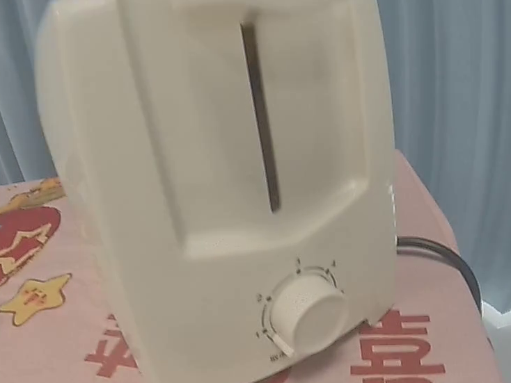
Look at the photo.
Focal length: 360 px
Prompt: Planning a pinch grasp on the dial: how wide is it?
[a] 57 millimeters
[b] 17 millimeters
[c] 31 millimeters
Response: [c]

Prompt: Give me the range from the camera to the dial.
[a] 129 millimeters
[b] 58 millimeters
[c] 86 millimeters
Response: [a]

